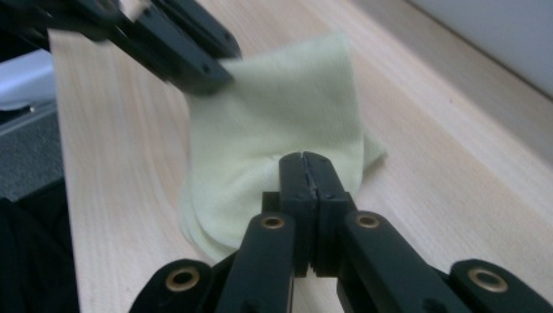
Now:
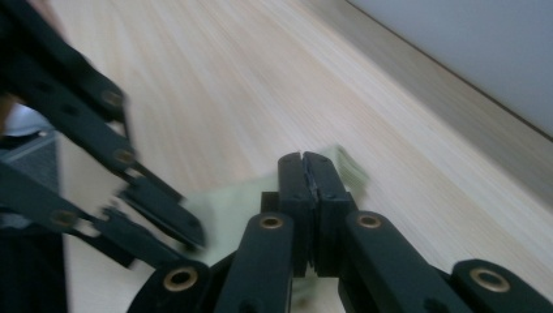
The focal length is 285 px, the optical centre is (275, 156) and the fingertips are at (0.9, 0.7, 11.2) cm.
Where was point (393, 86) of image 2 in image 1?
[412, 59]
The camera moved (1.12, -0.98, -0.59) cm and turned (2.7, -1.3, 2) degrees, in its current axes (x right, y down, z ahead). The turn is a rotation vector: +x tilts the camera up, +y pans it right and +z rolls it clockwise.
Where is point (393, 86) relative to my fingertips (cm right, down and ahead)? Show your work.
In image 1: (412, 59)
Lens distortion: small
Corrected for the turn = (412, 59) rotated by (-2.7, 1.3, -2) degrees = (415, 68)
Disparity in x = 415 - 393 = 22 px
Pixels from centre = 415 - 275 = 140 px
Depth = (focal length * move right - pixels from centre * move ahead) / disparity = (285 * 1.12 - 140 * (-0.59)) / 22 = (319.2 - (-82.6)) / 22 = 401.8 / 22 = 18.3 cm
Right of the camera = (x - centre x) * depth / focal length = (393 - 275) * 18.3 / 285 = 7.6 cm
Down from the camera = (y - centre y) * depth / focal length = (86 - 156) * 18.3 / 285 = -4.5 cm
From the fingertips = (right, down, depth) - fingertips = (7.6, -4.5, 18.3) - (0.9, 0.7, 11.2) = (6.7, -5.2, 7.1) cm
Between the fingers? no
